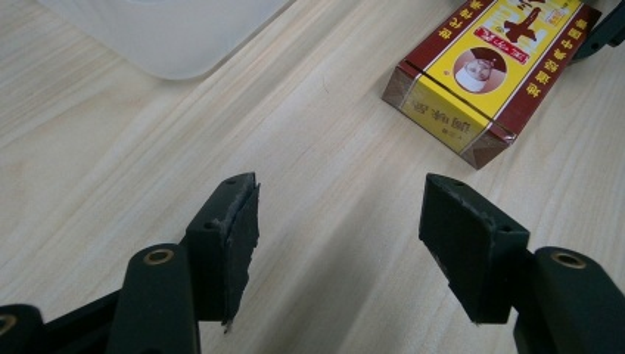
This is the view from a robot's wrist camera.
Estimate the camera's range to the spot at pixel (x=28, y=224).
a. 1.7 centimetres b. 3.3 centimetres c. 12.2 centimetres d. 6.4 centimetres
c

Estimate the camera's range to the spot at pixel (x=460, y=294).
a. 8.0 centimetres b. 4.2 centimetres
a

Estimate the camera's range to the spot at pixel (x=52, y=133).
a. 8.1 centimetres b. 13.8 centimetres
b

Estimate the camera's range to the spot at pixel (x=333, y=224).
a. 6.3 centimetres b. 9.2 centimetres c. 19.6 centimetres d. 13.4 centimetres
d

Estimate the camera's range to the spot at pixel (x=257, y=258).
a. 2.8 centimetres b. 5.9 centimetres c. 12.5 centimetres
c

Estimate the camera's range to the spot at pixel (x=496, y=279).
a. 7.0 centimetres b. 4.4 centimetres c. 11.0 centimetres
a

